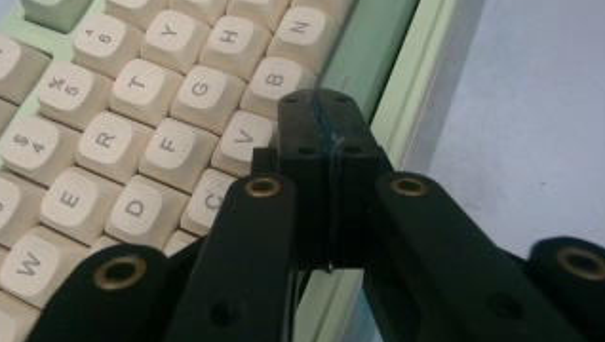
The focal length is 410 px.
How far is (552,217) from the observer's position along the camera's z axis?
0.122m

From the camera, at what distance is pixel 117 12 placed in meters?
0.126

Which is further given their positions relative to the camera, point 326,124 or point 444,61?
point 444,61

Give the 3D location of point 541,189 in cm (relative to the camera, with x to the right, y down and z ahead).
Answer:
(7.1, 0.5, 12.5)

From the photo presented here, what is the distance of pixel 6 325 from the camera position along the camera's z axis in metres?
0.100

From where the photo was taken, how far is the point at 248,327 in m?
0.047

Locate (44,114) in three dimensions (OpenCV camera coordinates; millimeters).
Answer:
(-78, -17, 121)

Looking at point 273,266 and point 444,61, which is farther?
point 444,61

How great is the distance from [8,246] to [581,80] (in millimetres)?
178

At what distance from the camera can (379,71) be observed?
11.6 cm

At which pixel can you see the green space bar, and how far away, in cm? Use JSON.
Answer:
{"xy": [373, 18], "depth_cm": 12.1}

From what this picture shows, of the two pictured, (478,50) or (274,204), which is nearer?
(274,204)

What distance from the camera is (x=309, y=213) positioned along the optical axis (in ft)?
0.265

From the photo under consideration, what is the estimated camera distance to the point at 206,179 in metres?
0.108

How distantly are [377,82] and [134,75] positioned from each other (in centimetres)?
7.1

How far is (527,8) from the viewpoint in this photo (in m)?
0.145

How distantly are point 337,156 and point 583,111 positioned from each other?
98mm

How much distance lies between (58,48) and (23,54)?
1.1 centimetres
